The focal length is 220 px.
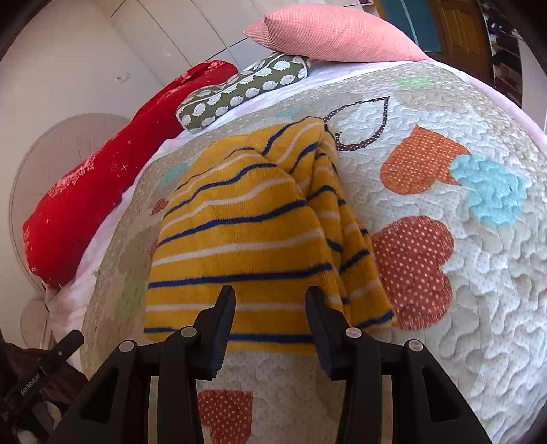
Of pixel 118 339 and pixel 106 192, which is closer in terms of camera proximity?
pixel 118 339

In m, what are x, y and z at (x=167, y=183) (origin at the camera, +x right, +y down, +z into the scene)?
(-0.238, -0.090, 0.436)

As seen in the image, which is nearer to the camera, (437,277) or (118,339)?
(437,277)

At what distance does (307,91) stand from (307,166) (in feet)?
1.159

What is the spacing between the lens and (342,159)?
0.758ft

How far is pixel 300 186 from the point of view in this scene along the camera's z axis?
0.479 feet

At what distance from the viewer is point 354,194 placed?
0.635 ft

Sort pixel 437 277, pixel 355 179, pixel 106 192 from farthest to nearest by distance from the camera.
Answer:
pixel 106 192
pixel 355 179
pixel 437 277

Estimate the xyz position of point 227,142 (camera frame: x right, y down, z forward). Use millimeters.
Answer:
(-68, -121, 301)

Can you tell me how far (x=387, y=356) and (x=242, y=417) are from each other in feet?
0.405

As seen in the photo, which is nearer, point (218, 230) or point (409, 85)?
point (218, 230)

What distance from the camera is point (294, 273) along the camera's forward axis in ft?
0.388

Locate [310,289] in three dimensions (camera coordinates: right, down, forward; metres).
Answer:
(0.019, 0.034, 0.104)

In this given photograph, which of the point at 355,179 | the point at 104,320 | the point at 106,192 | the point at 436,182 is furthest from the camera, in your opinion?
the point at 106,192

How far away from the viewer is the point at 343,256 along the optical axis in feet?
0.426

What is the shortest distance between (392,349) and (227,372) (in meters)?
0.132

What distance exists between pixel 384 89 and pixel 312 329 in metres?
0.369

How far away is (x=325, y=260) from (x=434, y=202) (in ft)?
0.399

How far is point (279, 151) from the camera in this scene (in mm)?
173

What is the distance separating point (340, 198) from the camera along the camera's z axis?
0.149m

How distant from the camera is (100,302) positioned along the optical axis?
0.974ft

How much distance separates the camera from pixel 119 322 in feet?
0.781

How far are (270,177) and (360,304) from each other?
0.102 meters
